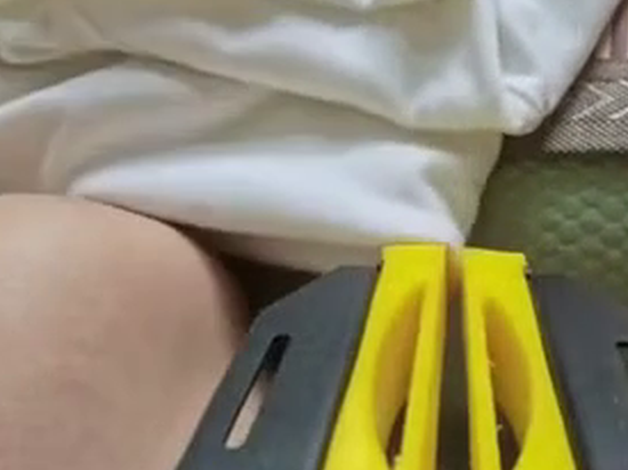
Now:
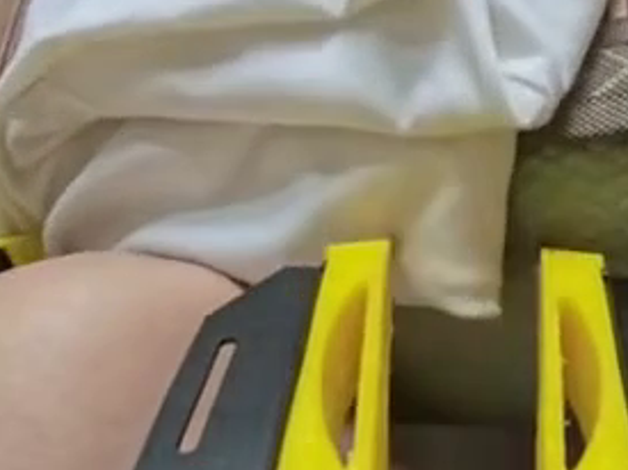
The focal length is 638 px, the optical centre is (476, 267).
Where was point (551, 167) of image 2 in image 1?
[525, 175]
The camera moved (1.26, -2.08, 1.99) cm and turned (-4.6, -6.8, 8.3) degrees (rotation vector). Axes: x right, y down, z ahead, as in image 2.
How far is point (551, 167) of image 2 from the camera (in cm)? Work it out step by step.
In image 1: (525, 175)
Lens distortion: small
Without the rotation = (525, 175) rotated by (4.6, 6.8, -8.3) degrees = (585, 108)
Disparity in y = 108 - 167 = -59 px
Pixels from centre = 108 - 267 = -159 px
Depth = (focal length × move down - pixels from centre × move ahead) / disparity = (638 × (-2.08) - (-159) × 1.99) / (-59) = (-1327.04 - (-316.41)) / (-59) = -1010.63 / (-59) = 17.1 cm
